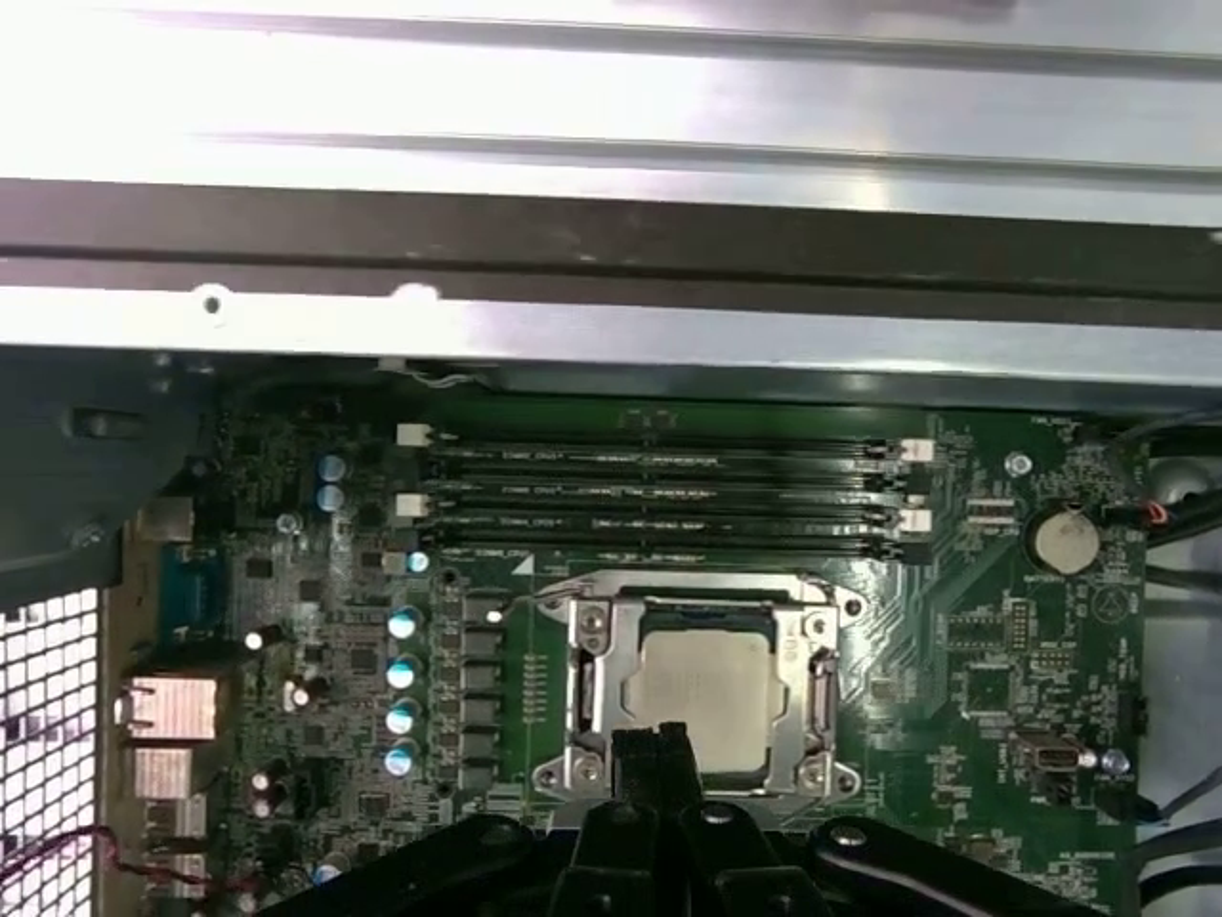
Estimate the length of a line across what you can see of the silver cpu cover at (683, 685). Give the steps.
True span ≈ 8.2 cm
Edges: (567, 683), (837, 689)
Apparent span = sqrt((837 - 567)^2 + (689 - 683)^2) = 270 px
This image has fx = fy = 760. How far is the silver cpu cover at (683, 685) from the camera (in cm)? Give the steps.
Depth = focal length * true span / apparent span = 760 * 8.2 / 270 = 23.1 cm
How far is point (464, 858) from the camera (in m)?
0.100
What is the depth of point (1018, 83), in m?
0.263
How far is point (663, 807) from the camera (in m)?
0.122
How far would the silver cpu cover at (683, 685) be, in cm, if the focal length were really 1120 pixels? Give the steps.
Depth = focal length * true span / apparent span = 1120 * 8.2 / 270 = 34.0 cm
